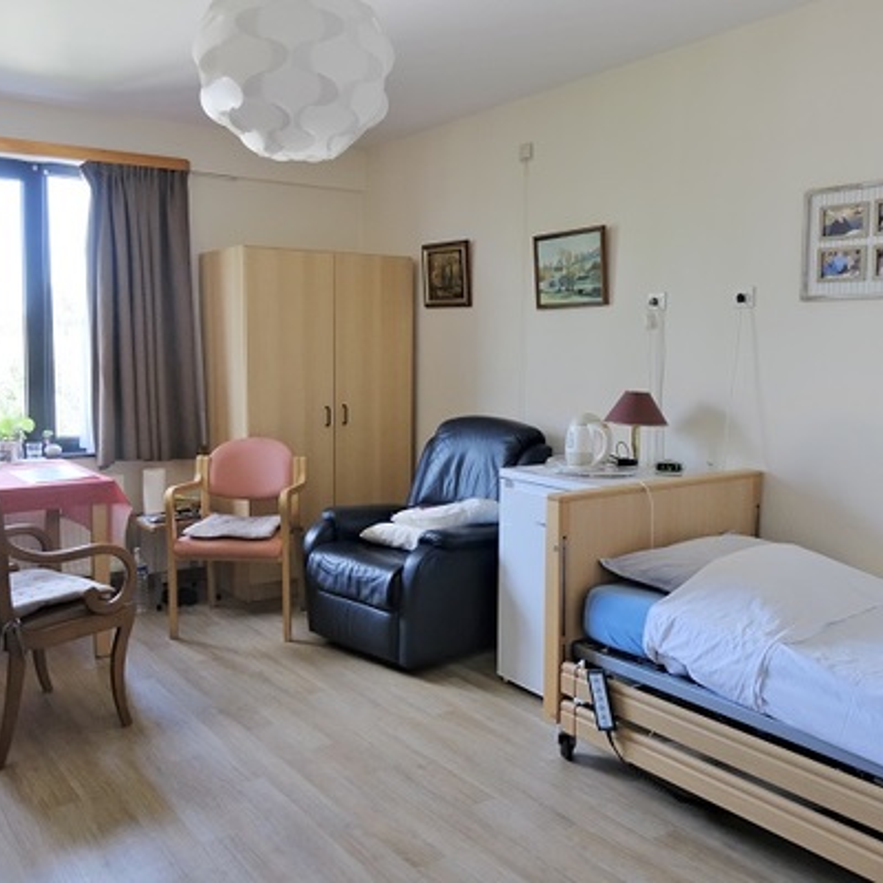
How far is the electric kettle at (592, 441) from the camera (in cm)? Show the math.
Endpoints: (588, 413), (588, 468)
Real size ≈ 21.2 cm
Size in pixels = 468 − 413 = 55 px
Focal length ≈ 880 px
Distance = focal length × real size / size in pixels = 880 × 21.2 / 55 = 339.2 cm
